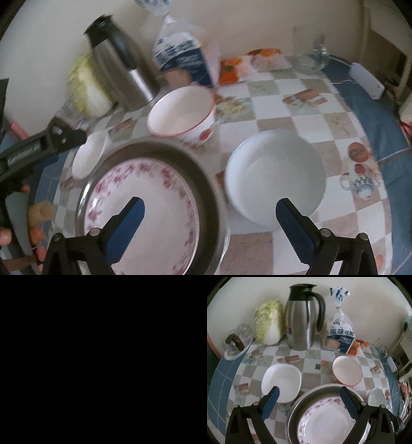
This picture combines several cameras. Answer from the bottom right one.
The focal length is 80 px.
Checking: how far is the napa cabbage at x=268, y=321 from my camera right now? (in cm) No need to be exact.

~23 cm.

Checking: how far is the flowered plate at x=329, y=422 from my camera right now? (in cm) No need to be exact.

~17 cm.

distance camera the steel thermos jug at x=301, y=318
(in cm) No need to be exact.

~24 cm.

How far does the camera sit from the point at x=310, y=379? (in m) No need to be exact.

~0.27 m.

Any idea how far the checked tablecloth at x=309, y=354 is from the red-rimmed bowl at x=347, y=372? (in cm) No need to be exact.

~18 cm.

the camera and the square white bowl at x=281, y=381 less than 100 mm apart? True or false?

False.

